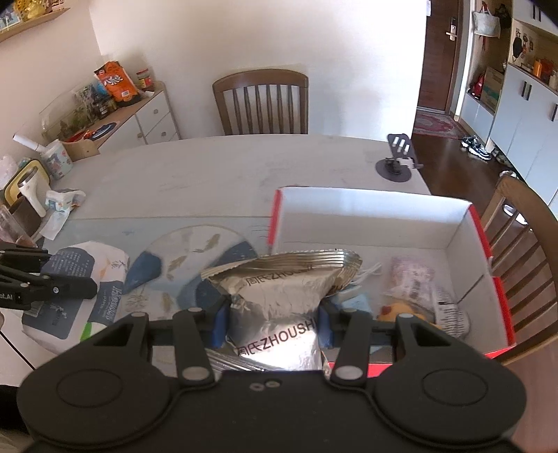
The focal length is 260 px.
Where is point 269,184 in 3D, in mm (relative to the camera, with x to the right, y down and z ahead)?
(-8, -109, 512)

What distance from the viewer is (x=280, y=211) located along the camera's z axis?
33.1cm

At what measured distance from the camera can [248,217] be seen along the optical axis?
18.08 inches

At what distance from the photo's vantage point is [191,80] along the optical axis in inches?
42.97

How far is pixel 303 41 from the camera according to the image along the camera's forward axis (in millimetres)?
905

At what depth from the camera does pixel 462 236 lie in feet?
1.016

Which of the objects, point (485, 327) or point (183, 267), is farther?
point (183, 267)

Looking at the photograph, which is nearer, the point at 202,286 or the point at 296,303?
the point at 296,303

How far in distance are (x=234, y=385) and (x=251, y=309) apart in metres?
0.071

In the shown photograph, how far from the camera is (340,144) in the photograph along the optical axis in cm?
58.6

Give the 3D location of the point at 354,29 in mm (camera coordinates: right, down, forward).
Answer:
(349, -915, 818)

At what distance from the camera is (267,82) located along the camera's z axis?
104.3 cm

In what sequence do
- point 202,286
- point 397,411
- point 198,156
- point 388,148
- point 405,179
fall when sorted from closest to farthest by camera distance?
point 397,411 < point 202,286 < point 405,179 < point 388,148 < point 198,156

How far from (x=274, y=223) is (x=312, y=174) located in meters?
0.259

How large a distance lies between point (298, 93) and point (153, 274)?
1.043 m

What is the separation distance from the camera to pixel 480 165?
1696 mm

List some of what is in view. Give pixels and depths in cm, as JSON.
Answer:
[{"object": "fish-pattern mat", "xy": [195, 254], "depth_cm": 41.8}, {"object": "open red box", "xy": [384, 213], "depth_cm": 33.6}, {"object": "table", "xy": [232, 168], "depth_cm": 55.9}, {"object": "silver foil snack bag", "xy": [279, 296], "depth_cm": 12.5}, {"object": "phone stand", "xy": [398, 157], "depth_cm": 45.4}]

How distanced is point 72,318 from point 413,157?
582 mm
